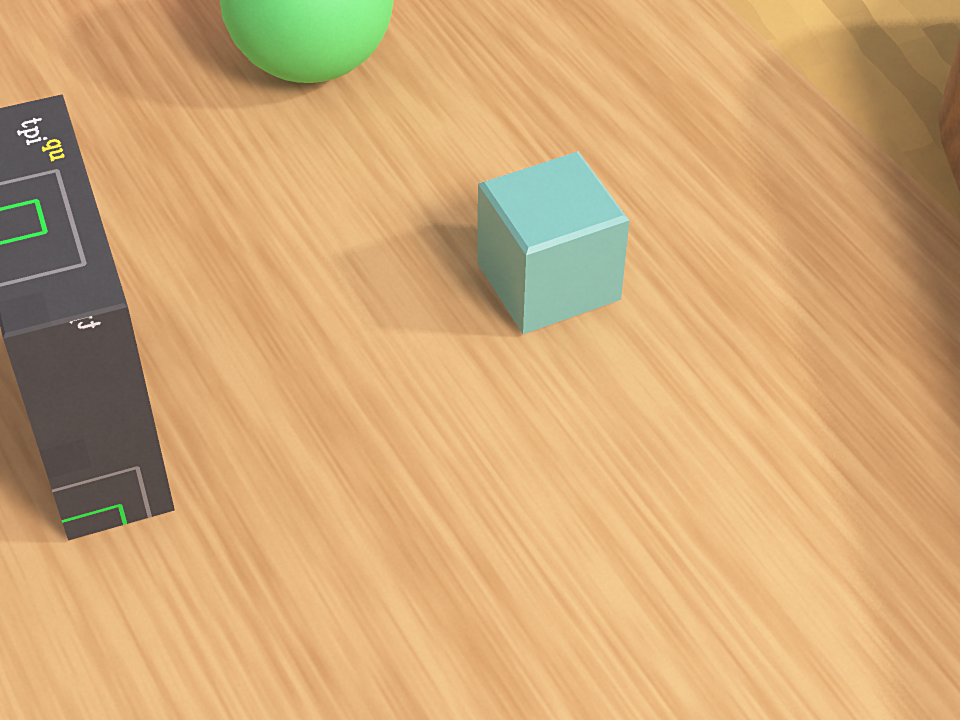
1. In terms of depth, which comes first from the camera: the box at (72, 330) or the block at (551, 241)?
The box.
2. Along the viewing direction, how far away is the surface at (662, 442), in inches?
18.4 in.
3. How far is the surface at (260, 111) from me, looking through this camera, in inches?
21.8 in.
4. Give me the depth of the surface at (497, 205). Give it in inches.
18.8 in.
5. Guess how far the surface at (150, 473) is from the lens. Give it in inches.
17.1 in.
